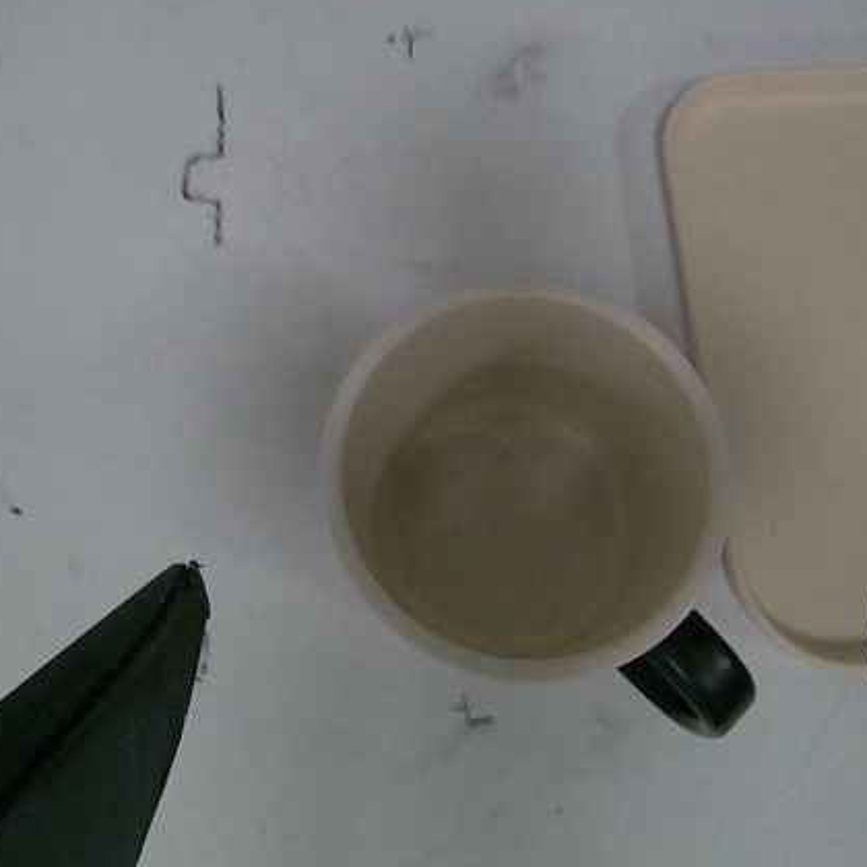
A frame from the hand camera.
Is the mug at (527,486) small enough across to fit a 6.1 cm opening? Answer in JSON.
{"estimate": false}
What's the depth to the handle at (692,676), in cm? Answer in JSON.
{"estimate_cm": 19.6}
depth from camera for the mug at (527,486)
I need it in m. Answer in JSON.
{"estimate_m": 0.277}
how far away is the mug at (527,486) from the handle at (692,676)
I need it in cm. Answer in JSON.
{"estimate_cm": 9.4}
